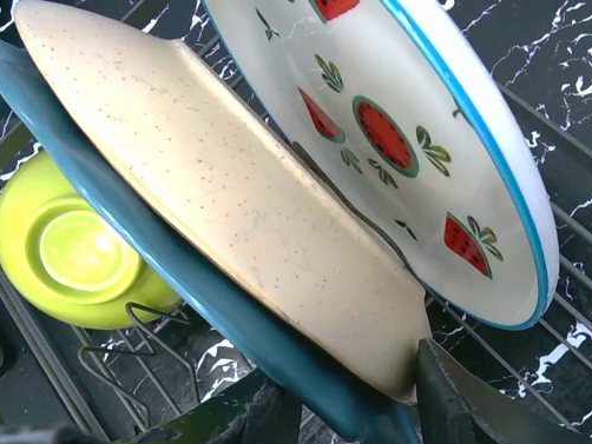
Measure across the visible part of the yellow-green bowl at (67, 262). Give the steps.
Real size ≈ 8.7 cm
Edges: (2, 191), (129, 325)
Size in the image = √((129 − 2)² + (325 − 191)²) = 185 px
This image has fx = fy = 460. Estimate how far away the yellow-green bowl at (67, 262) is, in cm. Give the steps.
Depth = focal length × real size ÷ size in the image = 460 × 8.7 ÷ 185 = 21.6 cm
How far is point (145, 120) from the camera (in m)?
0.100
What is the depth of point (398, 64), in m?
0.136
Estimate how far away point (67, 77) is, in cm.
9.4
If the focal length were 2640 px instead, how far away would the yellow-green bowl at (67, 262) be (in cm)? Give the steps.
Depth = focal length × real size ÷ size in the image = 2640 × 8.7 ÷ 185 = 124.2 cm
